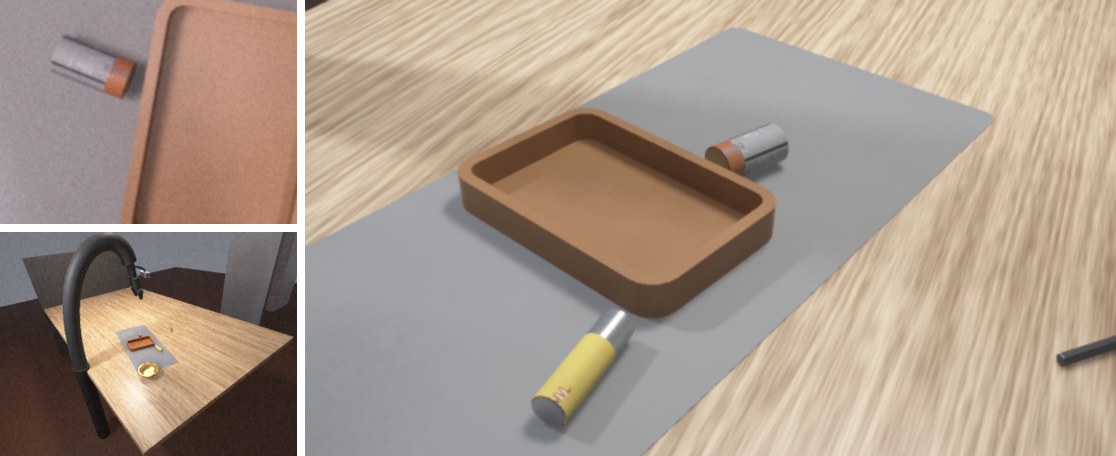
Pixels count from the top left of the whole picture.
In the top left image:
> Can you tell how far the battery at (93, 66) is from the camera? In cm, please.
roughly 40.6 cm
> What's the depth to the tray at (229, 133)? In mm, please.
roughly 422 mm
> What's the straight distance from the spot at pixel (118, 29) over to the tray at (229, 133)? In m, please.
roughly 0.101 m
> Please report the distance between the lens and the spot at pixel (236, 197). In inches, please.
roughly 16.8 in
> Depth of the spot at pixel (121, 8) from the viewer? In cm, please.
roughly 42.5 cm
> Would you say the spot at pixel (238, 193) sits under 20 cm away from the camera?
no
